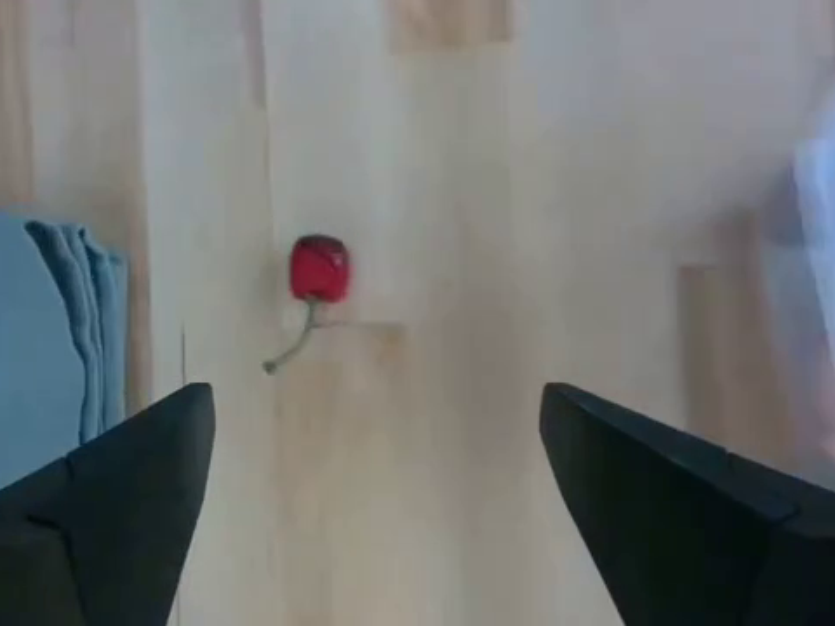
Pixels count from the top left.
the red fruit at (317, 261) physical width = 1.9cm
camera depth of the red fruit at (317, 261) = 18.0cm
